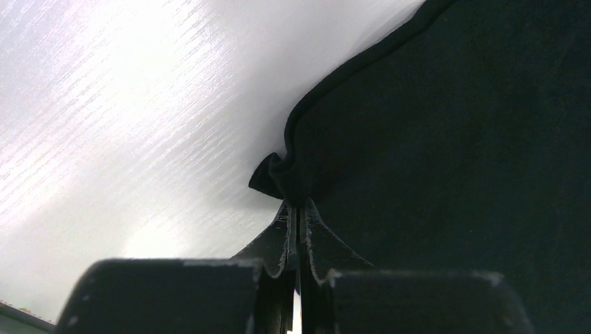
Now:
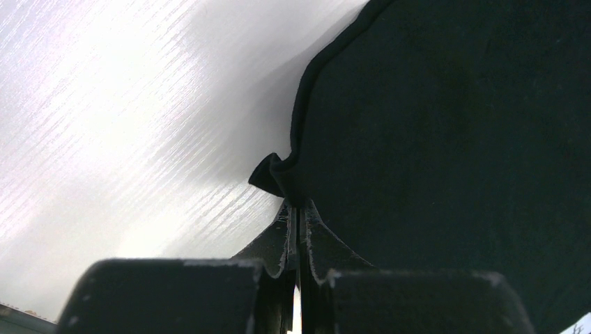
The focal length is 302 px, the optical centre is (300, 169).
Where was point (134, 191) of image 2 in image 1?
[140, 194]
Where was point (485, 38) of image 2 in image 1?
[560, 49]
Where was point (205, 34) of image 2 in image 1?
[232, 23]
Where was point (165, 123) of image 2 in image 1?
[179, 122]
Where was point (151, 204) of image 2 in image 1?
[158, 209]
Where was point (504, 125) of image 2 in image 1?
[562, 150]
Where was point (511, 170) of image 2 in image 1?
[561, 200]
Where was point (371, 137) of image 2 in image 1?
[410, 153]
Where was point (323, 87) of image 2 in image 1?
[362, 94]
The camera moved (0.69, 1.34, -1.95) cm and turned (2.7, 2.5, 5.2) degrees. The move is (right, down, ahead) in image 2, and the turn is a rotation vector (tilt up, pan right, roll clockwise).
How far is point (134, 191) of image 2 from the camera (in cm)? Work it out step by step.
In image 1: (140, 194)
Lens distortion: small
Without the rotation = (140, 194) rotated by (-2.7, -2.5, -5.2) degrees = (125, 225)
Disparity in y = 225 - 191 = 34 px
Pixels from centre = 225 - 169 = 56 px
Depth = (focal length * move down - pixels from centre * move ahead) / disparity = (302 * 1.34 - 56 * (-1.95)) / 34 = (404.68 - (-109.2)) / 34 = 513.88 / 34 = 15.1 cm
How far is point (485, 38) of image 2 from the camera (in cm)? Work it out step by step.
In image 1: (560, 49)
Lens distortion: small
Without the rotation = (560, 49) rotated by (-2.7, -2.5, -5.2) degrees = (523, 48)
Disparity in x = 523 - 485 = 38 px
Pixels from centre = 523 - 300 = 223 px
Depth = (focal length * move right - pixels from centre * move ahead) / disparity = (302 * 0.69 - 223 * (-1.95)) / 38 = (208.38 - (-434.85)) / 38 = 643.23 / 38 = 16.9 cm
